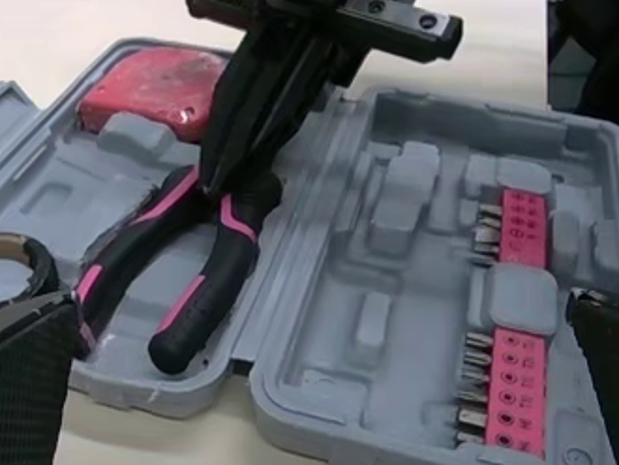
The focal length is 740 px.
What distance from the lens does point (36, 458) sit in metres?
0.083

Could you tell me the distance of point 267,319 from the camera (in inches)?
9.51

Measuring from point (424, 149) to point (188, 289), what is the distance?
0.418ft

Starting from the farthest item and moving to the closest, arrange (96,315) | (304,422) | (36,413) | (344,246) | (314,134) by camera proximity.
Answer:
(314,134)
(344,246)
(96,315)
(304,422)
(36,413)

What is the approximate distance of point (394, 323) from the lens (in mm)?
252

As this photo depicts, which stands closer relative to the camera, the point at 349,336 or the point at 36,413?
the point at 36,413

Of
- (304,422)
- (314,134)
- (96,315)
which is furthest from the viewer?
(314,134)

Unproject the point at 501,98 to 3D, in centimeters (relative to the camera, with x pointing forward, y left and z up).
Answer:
(39.1, -9.9, 7.0)

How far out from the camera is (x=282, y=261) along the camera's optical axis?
262mm

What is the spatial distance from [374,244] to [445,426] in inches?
3.09

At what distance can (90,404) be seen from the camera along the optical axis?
22.6 cm

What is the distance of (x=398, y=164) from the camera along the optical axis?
307mm

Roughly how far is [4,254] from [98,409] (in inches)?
2.90

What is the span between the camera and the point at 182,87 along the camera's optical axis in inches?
13.31

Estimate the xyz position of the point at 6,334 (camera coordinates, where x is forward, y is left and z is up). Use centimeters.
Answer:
(7.7, 3.3, -1.1)

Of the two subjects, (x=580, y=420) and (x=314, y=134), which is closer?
(x=580, y=420)

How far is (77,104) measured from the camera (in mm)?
335

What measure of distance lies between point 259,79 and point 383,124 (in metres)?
0.094

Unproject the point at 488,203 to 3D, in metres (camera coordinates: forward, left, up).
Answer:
(0.304, -0.072, 0.012)

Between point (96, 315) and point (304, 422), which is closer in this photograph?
point (304, 422)

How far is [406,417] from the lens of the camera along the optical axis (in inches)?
8.77

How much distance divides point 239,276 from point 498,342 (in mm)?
87

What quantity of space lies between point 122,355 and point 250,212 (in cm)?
6.8
